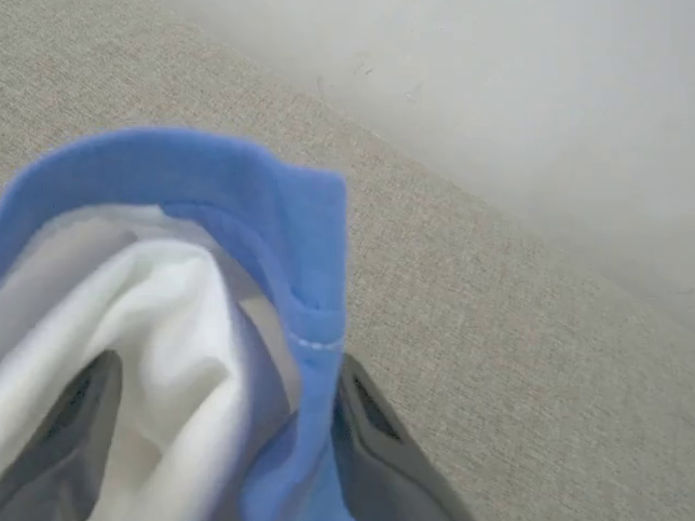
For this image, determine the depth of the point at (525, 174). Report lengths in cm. 39.2
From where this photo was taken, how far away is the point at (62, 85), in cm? 21.1
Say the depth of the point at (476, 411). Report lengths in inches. 8.7
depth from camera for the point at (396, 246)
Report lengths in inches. 9.8
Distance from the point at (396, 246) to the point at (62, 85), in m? 0.161
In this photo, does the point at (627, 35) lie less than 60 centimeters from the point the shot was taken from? Yes.
